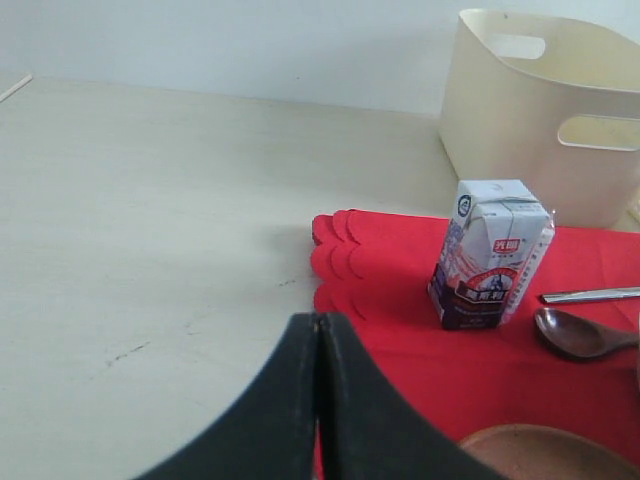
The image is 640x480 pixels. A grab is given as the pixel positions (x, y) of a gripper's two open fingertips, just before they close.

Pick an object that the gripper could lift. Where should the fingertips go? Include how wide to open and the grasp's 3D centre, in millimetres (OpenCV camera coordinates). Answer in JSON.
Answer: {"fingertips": [[432, 209], [563, 256]], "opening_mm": 85, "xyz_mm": [116, 9, 323]}

